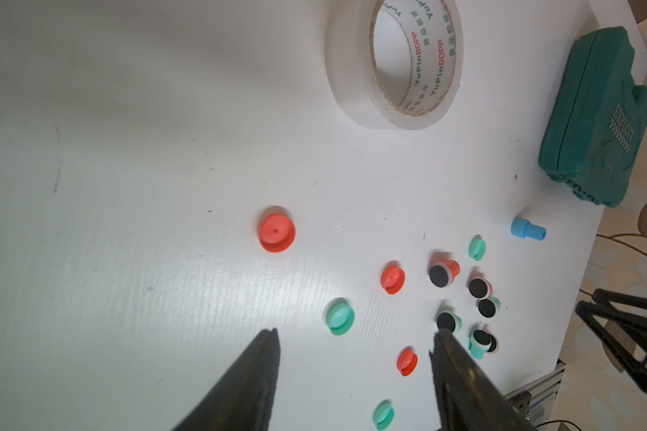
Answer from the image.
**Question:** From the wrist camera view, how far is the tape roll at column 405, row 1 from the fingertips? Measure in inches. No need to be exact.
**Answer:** 8

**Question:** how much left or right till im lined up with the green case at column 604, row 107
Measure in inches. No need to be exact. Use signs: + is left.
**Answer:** -13

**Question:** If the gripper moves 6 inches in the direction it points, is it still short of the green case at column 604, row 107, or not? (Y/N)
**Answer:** Y.

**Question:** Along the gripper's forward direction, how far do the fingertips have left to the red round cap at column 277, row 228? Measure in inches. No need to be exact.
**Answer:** 4

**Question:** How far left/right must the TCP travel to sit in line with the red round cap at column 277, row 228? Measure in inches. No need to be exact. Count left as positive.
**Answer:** 2

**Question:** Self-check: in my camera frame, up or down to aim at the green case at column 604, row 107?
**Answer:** up

